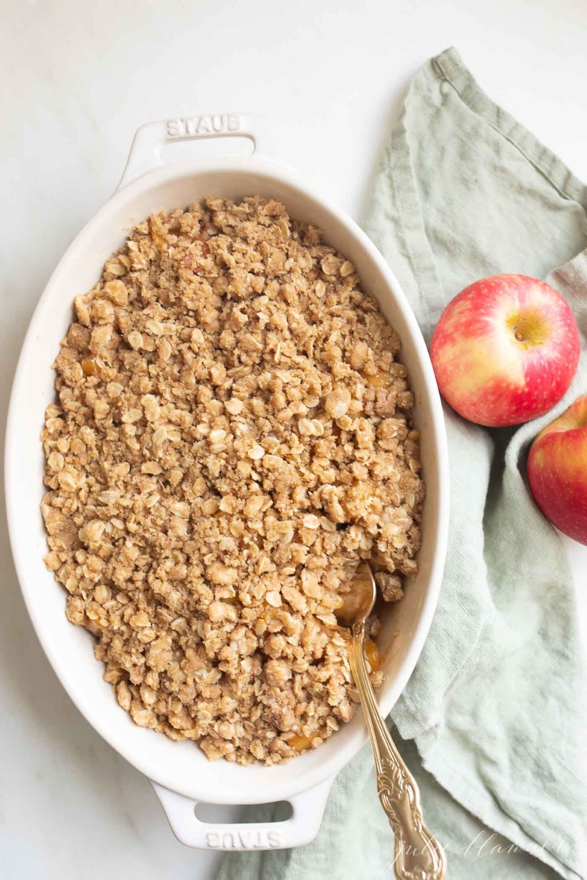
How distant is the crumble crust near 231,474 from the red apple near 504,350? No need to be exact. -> Straight line: 15cm.
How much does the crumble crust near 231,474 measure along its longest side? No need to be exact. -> close to 27cm
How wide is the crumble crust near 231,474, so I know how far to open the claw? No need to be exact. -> Somewhere near 18cm.
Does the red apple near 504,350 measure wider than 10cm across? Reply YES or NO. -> NO
